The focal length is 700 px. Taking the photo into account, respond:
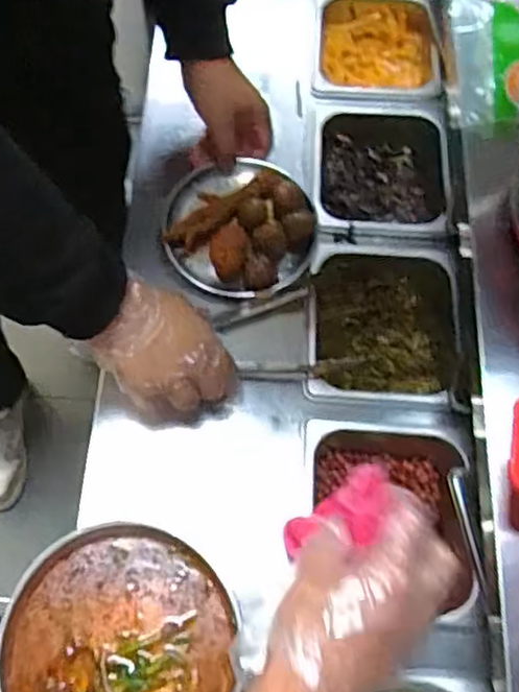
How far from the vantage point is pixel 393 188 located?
2.738 ft

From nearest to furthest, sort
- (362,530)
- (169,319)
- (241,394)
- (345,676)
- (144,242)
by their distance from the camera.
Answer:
(345,676) → (362,530) → (169,319) → (241,394) → (144,242)

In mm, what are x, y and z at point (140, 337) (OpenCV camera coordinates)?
(-100, -8, 582)

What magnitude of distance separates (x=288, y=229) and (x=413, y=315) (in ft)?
0.561

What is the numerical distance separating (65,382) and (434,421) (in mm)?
860

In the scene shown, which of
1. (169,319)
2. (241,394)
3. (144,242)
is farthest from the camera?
(144,242)

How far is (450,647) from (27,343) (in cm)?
95.4

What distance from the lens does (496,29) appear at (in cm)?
58.5

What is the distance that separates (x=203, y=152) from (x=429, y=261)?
0.271 meters

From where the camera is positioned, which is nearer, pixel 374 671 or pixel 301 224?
pixel 374 671

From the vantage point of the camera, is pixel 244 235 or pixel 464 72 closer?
pixel 464 72

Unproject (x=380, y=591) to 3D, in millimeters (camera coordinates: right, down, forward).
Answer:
(70, 143, 435)

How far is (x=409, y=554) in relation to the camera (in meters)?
0.449

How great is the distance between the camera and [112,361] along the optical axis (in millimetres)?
587

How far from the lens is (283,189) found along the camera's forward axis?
734 millimetres

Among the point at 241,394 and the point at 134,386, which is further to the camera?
the point at 241,394

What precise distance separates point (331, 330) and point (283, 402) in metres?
0.113

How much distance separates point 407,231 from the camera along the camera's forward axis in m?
0.756

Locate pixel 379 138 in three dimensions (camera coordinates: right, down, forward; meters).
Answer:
(0.142, -0.249, 0.829)

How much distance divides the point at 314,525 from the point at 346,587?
0.062 metres

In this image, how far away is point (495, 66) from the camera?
1.878 ft

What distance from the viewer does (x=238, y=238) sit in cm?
70.6

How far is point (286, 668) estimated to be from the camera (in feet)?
1.354
